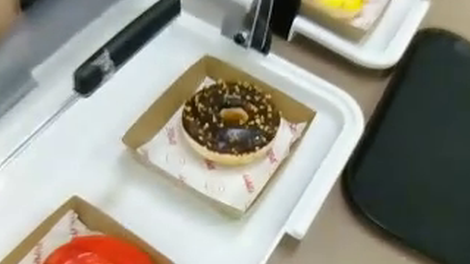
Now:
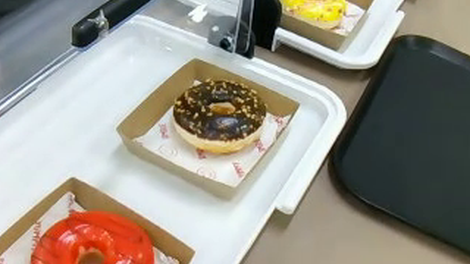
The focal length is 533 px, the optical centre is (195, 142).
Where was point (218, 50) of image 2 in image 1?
[231, 45]
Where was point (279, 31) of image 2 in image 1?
[297, 21]
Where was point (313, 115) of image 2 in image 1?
[329, 123]
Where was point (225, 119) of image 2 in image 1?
[237, 130]
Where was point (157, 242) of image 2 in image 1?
out of view
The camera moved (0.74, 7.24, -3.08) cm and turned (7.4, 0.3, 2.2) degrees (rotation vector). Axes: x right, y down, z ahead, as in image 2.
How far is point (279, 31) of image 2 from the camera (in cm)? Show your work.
In image 1: (297, 21)
Lens distortion: small
With the camera's turn undone = (297, 21) rotated by (-7.4, -0.3, -2.2) degrees = (289, 88)
Parallax in y = 88 − 31 = 57 px
Pixels from centre = 88 − 142 = -54 px
Depth = (focal length × move down − pixels from centre × move ahead) ÷ parallax = (533 × 7.24 − (-54) × (-3.08)) ÷ 57 = (3858.92 − 166.32) ÷ 57 = 3692.6 ÷ 57 = 64.8 cm
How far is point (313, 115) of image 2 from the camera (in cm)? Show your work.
In image 1: (329, 123)
Lens distortion: small
With the camera's turn undone = (329, 123) rotated by (-7.4, -0.3, -2.2) degrees = (327, 187)
Parallax in y = 187 − 115 = 72 px
Pixels from centre = 187 − 142 = 45 px
Depth = (focal length × move down − pixels from centre × move ahead) ÷ parallax = (533 × 7.24 − 45 × (-3.08)) ÷ 72 = (3858.92 − (-138.6)) ÷ 72 = 3997.52 ÷ 72 = 55.5 cm
